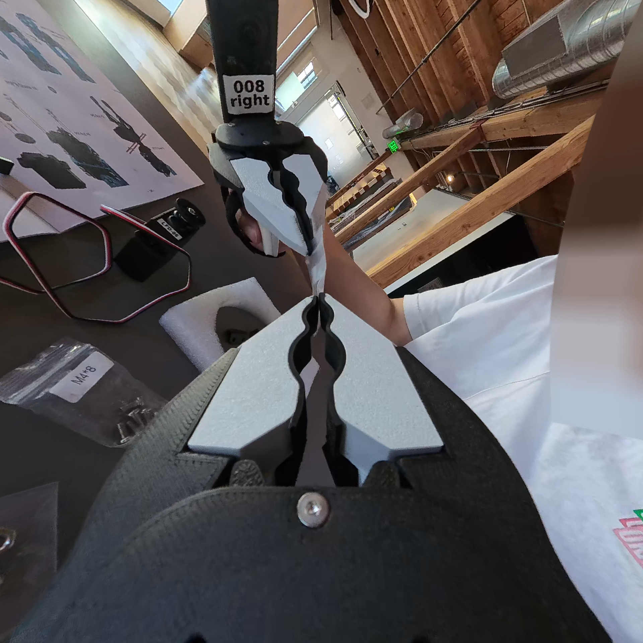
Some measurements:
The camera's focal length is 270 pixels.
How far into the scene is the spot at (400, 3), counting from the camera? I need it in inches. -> About 174.3 inches from the camera.
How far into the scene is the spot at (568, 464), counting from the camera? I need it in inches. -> About 9.1 inches from the camera.
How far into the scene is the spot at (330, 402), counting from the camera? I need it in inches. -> About 3.2 inches from the camera.
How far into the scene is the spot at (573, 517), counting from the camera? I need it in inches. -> About 8.3 inches from the camera.
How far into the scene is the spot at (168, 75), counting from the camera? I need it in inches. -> About 135.3 inches from the camera.
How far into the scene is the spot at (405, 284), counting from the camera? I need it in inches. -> About 194.4 inches from the camera.
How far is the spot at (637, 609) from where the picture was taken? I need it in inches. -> Close to 6.6 inches.
